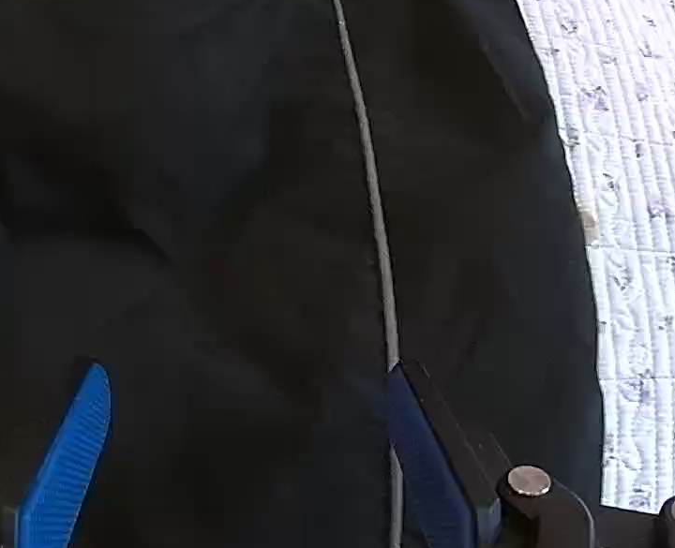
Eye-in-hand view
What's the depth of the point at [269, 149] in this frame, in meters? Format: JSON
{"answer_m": 0.188}

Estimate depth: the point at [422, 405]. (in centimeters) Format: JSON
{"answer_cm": 10.0}

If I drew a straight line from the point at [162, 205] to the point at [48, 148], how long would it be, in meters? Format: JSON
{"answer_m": 0.040}

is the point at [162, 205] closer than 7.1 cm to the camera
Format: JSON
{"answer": false}

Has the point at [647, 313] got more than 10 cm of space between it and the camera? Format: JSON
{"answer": true}

